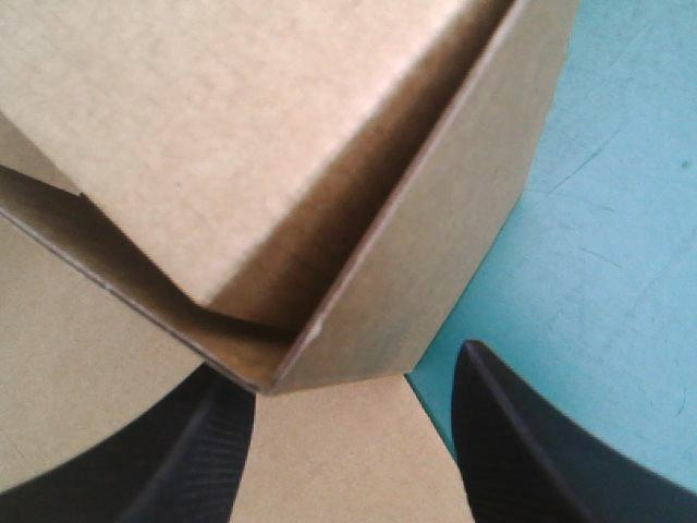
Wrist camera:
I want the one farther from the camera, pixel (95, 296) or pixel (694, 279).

Pixel (95, 296)

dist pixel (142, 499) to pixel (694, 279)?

0.246 metres

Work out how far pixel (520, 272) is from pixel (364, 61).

0.192 metres

